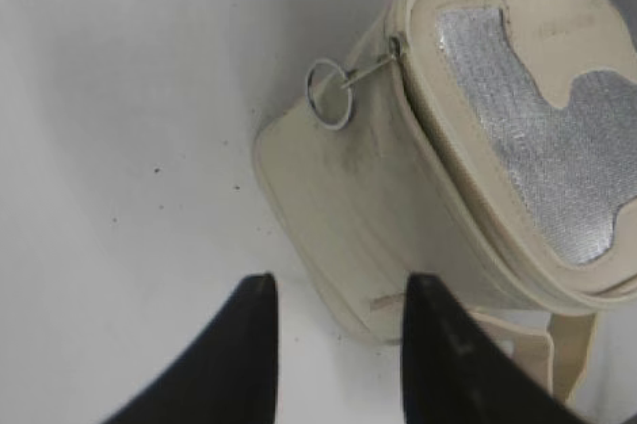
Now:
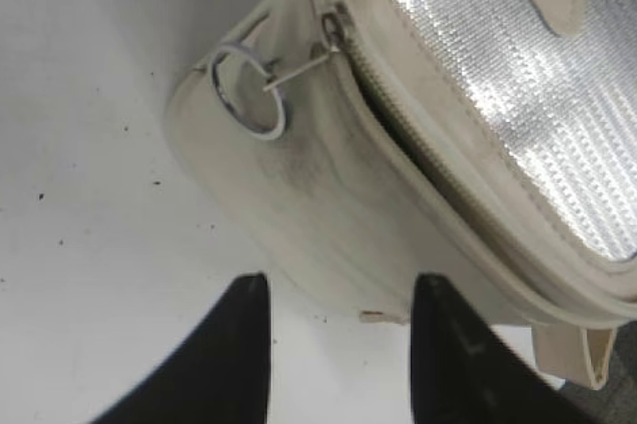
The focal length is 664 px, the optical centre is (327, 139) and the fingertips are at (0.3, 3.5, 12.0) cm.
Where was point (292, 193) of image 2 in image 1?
[342, 175]
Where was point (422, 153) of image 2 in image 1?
[437, 137]
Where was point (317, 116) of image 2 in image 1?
[373, 108]
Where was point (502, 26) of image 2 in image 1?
[507, 85]
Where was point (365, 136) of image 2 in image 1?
[401, 120]
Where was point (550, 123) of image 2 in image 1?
[534, 158]
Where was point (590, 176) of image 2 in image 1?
[557, 201]
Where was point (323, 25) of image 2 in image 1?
[389, 43]
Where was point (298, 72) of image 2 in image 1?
[367, 73]
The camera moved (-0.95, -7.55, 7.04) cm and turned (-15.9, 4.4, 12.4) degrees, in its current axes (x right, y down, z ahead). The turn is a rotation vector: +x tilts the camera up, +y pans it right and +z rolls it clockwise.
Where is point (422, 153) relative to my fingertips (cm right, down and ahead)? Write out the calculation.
Match in image 1: (437, 137)
Lens distortion: small
Without the rotation = (437, 137) rotated by (15.9, -4.4, -12.4) degrees = (365, -69)
Parallax in y = -69 - 153 = -222 px
Pixels from centre = -69 - 139 = -208 px
Depth = (focal length * move down - pixels from centre * move ahead) / parallax = (664 * (-7.55) - (-208) * 7.04) / (-222) = (-5013.2 - (-1464.32)) / (-222) = -3548.88 / (-222) = 16.0 cm
Right of the camera = (x - centre x) * depth / focal length = (422 - 327) * 16.0 / 664 = 2.3 cm
Down from the camera = (y - centre y) * depth / focal length = (153 - 139) * 16.0 / 664 = 0.3 cm
From the fingertips = (right, down, depth) - fingertips = (2.3, 0.3, 16.0) - (0.3, 3.5, 12.0) = (2.0, -3.2, 4.0) cm
Would closing now pinch that exact spot? no
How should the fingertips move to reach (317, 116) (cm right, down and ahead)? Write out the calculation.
Match in image 1: (373, 108)
Lens distortion: small
Without the rotation = (373, 108) rotated by (15.9, -4.4, -12.4) degrees = (294, -87)
Parallax in y = -87 - 116 = -203 px
Pixels from centre = -87 - 139 = -226 px
Depth = (focal length * move down - pixels from centre * move ahead) / parallax = (664 * (-7.55) - (-226) * 7.04) / (-203) = (-5013.2 - (-1591.04)) / (-203) = -3422.16 / (-203) = 16.9 cm
Right of the camera = (x - centre x) * depth / focal length = (317 - 327) * 16.9 / 664 = -0.3 cm
Down from the camera = (y - centre y) * depth / focal length = (116 - 139) * 16.9 / 664 = -0.6 cm
From the fingertips = (right, down, depth) - fingertips = (-0.3, -0.6, 16.9) - (0.3, 3.5, 12.0) = (-0.6, -4.1, 4.9) cm
Would closing now pinch that exact spot? no
